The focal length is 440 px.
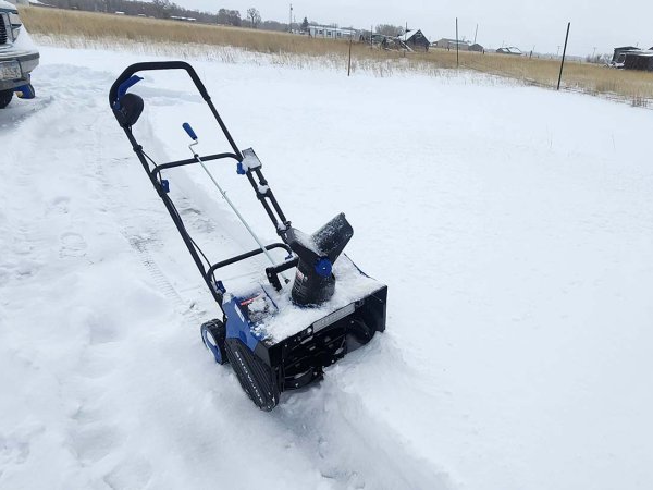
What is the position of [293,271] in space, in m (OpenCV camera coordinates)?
(-0.20, 0.17, 2.75)

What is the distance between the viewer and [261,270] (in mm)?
3359

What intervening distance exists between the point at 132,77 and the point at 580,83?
764 inches

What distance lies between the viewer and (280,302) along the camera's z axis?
2210 mm

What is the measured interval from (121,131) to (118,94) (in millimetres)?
4094

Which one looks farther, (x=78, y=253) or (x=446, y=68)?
(x=446, y=68)

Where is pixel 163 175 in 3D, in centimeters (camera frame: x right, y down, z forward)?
(-179, -76, 495)

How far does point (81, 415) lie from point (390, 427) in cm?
146

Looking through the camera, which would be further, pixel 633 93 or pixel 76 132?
pixel 633 93

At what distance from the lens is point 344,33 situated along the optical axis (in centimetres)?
7933

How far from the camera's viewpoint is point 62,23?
17202 mm

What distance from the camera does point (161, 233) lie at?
3837 millimetres

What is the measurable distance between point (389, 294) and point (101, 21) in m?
23.9

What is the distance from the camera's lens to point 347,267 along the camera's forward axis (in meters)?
2.49

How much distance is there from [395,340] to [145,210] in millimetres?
2836

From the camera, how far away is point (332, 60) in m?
16.1

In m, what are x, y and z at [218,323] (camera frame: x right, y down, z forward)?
(-0.59, 0.43, 2.45)

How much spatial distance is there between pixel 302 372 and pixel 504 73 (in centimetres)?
2015

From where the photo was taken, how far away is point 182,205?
4.38m

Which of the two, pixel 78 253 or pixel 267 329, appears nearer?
pixel 267 329

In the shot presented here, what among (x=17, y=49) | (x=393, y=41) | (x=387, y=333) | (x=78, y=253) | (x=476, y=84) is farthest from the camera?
(x=393, y=41)

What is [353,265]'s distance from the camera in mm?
2524

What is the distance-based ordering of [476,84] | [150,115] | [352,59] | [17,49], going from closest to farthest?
[17,49] → [150,115] → [476,84] → [352,59]
